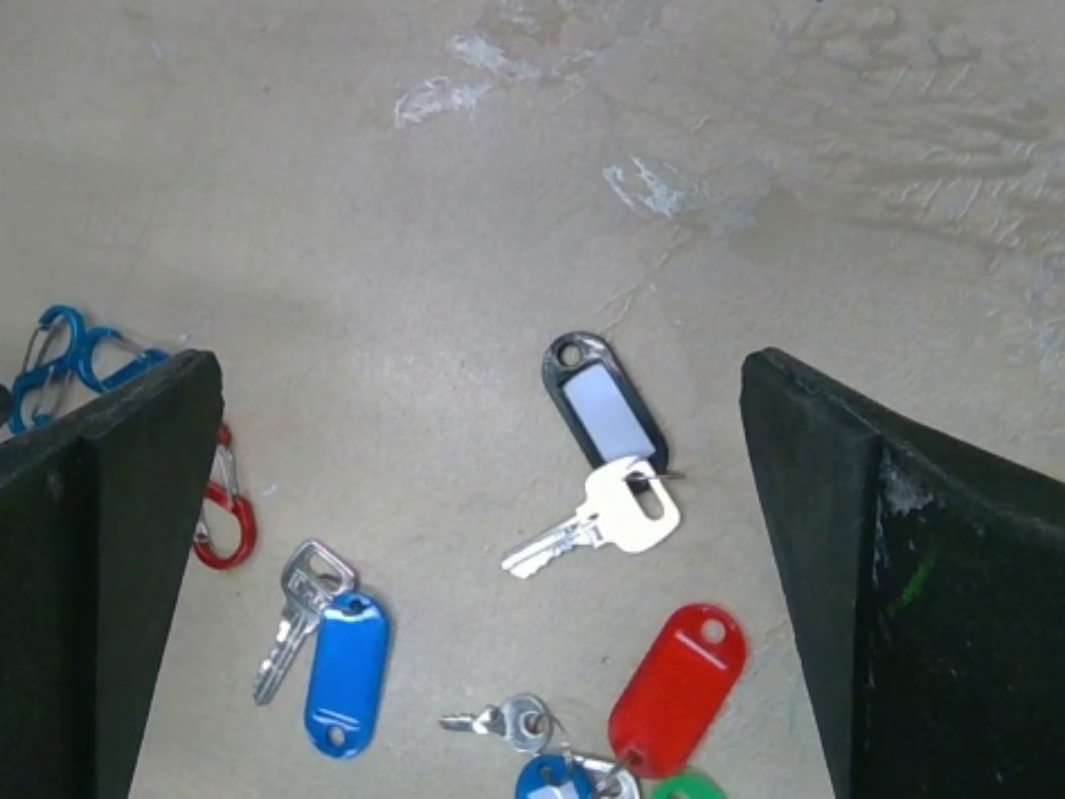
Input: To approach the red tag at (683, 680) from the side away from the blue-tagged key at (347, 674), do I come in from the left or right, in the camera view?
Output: right
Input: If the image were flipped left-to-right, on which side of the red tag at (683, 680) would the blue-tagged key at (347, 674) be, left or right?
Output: right
